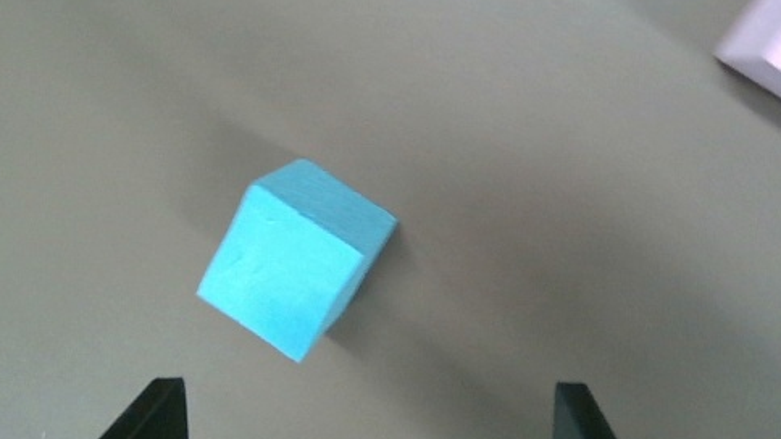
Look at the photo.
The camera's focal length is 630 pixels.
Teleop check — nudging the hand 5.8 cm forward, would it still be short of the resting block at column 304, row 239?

yes

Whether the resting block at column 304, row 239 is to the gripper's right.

no

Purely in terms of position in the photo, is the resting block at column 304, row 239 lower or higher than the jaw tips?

higher

